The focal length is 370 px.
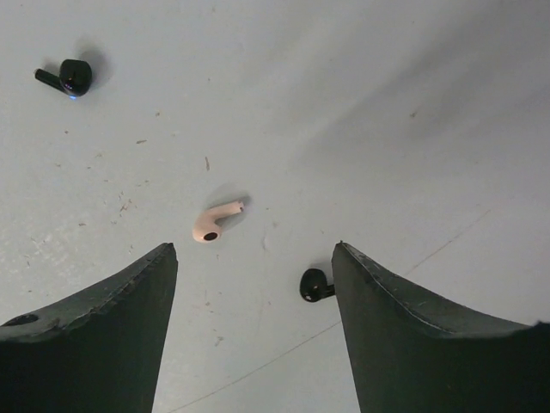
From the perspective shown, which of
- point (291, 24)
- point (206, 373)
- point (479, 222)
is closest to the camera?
point (291, 24)

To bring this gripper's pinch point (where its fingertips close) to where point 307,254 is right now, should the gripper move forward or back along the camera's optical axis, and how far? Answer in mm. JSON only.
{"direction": "forward", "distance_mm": 59}

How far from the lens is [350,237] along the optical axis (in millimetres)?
204

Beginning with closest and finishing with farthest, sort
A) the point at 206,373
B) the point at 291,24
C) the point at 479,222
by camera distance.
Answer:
the point at 291,24 → the point at 479,222 → the point at 206,373

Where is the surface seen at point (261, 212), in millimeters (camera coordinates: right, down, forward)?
(-8, 4, 203)

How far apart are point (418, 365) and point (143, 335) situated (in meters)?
0.072

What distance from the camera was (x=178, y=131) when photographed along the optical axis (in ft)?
0.630

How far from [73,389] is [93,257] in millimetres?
167

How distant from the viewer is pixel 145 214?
8.09 inches

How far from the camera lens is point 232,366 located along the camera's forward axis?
231mm

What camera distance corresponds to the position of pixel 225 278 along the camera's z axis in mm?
214

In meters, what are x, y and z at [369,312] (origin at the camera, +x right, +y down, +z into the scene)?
(0.026, 0.029, 0.104)

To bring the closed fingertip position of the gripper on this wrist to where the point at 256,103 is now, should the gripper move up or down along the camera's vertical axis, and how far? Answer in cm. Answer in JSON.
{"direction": "up", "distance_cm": 7.0}

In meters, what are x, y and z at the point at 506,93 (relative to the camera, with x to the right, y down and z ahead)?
(0.110, -0.054, 0.181)

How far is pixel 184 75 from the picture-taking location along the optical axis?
18.5 cm

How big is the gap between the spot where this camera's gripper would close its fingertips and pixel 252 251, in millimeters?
60

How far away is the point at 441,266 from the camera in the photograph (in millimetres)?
207

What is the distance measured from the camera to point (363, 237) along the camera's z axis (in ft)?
0.669

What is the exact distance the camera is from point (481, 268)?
20.6 cm

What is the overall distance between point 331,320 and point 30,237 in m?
0.186

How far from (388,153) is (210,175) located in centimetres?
9.3

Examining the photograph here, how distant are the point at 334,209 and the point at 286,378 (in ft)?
0.371

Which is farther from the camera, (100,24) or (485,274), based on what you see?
(485,274)

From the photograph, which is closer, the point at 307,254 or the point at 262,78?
the point at 262,78

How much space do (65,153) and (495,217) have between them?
9.19 inches

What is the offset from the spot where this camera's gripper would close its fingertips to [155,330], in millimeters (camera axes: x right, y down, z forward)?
(-29, 21, -35)
